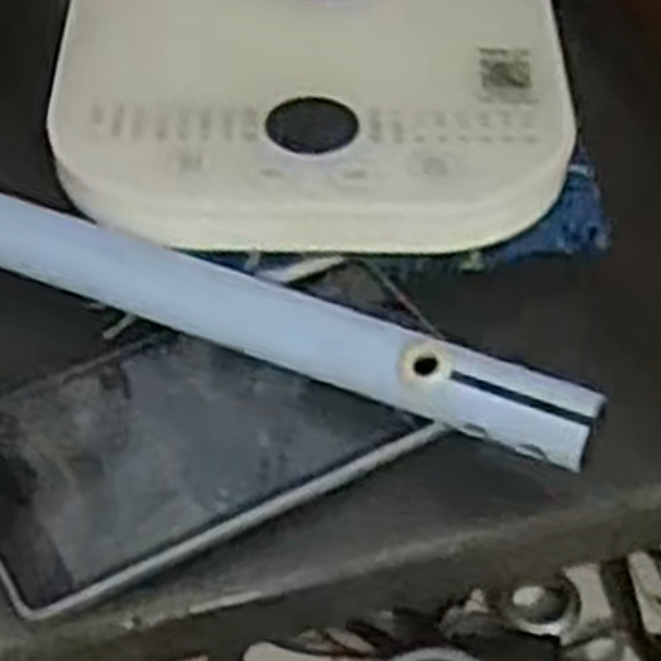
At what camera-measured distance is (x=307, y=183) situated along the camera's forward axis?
40.3cm

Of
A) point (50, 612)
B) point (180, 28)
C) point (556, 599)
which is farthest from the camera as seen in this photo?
point (556, 599)

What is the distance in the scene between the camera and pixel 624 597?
0.505 metres

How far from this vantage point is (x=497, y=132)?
1.374ft

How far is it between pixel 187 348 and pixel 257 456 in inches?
1.92

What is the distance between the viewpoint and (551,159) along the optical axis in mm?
417

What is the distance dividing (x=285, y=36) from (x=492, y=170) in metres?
0.090

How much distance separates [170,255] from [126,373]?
3.8cm

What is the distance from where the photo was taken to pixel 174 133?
0.416 metres

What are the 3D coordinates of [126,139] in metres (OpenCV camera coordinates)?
(-0.062, -0.058, 0.414)

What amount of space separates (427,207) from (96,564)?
0.145m

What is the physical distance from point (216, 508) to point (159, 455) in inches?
0.99

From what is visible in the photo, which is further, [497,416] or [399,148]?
[399,148]

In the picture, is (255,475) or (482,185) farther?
(482,185)

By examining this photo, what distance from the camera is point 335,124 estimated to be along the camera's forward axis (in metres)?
0.422

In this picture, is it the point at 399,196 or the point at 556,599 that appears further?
the point at 556,599

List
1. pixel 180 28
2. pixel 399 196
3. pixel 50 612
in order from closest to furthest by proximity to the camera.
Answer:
pixel 50 612, pixel 399 196, pixel 180 28

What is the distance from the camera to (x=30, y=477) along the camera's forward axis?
36.1 cm

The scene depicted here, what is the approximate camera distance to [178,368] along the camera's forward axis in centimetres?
39.1

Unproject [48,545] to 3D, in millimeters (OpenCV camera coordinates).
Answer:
(-72, 55, 345)

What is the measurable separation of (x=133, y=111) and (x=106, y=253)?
0.159ft

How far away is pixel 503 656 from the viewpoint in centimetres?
47.7

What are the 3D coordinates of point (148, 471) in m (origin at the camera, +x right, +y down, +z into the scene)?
(-0.049, 0.038, 0.362)
